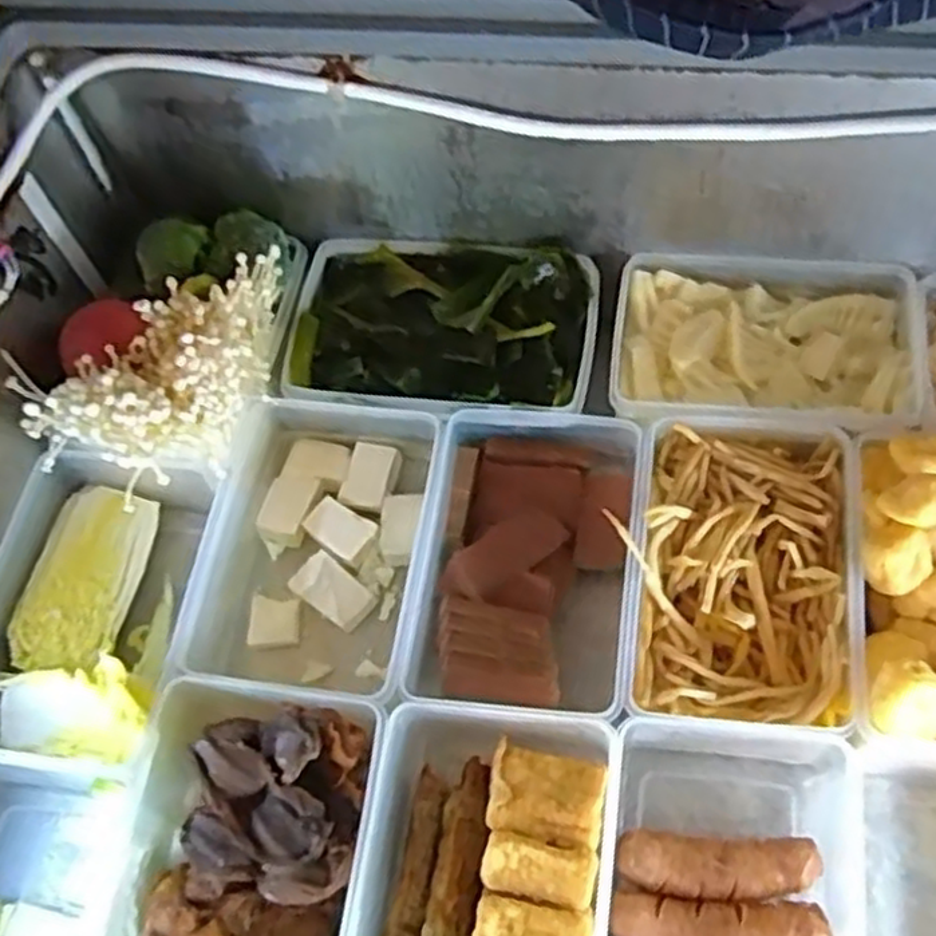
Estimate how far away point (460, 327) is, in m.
0.567
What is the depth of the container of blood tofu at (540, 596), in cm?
53.2
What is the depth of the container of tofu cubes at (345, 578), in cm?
55.1
